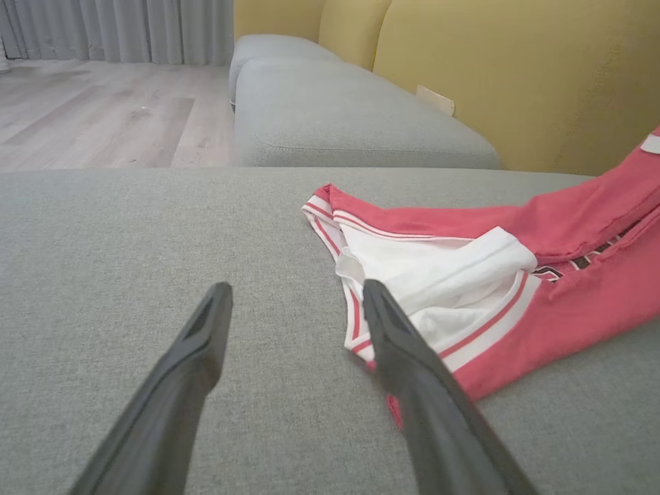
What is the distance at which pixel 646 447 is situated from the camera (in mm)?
194

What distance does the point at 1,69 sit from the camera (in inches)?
88.90

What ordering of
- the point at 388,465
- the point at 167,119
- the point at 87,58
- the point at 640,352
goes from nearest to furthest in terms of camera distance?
the point at 388,465
the point at 640,352
the point at 167,119
the point at 87,58

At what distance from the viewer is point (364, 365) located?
200 millimetres

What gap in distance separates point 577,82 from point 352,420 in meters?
0.769

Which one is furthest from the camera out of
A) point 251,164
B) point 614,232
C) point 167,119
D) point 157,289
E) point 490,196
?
point 167,119

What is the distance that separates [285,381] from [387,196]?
9.80 inches

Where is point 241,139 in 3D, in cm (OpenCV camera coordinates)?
(-19.9, -24.4, 74.8)

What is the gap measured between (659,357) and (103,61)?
4047 mm

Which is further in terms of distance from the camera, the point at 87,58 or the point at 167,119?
the point at 87,58

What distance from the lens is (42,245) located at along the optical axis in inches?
9.56

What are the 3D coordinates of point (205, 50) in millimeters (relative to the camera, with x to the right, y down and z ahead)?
(-1231, -1950, 3243)

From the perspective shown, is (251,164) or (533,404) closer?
(533,404)

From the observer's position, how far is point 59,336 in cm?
18.1

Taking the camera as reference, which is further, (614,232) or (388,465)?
(614,232)

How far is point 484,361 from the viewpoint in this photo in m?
0.201

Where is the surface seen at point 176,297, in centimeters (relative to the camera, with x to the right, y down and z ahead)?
(-10.5, 3.4, 21.8)

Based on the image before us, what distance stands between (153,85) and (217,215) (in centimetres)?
264.6

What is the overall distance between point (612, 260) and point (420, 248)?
0.142 metres

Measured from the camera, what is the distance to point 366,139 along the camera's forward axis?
0.678 m

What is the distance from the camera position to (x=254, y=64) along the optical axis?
130.2 cm

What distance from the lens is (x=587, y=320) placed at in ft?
0.791

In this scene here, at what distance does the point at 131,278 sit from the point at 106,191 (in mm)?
158
